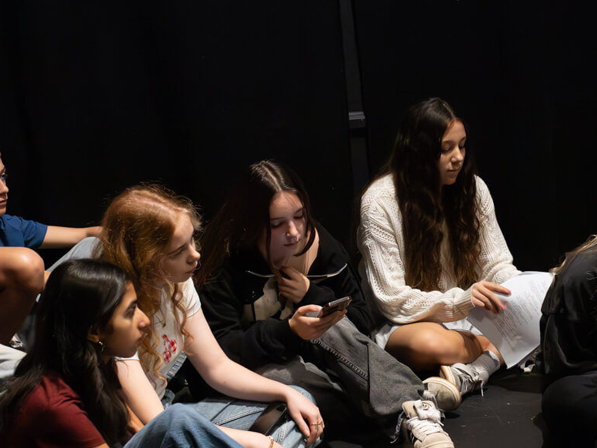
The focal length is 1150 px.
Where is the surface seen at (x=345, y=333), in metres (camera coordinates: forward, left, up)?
(3.34, -0.14, -0.32)

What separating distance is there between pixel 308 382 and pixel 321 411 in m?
0.10

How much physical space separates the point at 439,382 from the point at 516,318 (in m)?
0.36

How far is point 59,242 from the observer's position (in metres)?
3.91

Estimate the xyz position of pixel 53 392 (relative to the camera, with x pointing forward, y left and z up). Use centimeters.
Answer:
(240, 48, -34)

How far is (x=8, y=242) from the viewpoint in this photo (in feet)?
12.6

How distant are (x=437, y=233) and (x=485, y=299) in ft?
0.98

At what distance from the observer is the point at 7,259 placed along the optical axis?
356 centimetres

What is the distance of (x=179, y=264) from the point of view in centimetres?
296

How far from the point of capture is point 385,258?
3690mm

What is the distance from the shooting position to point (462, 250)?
12.3ft

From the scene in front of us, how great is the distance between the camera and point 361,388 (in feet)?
10.8

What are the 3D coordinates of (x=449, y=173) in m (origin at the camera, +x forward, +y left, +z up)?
(3.67, -0.48, 0.16)

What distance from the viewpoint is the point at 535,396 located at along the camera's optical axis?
3581 mm

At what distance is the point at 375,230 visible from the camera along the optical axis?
369 centimetres
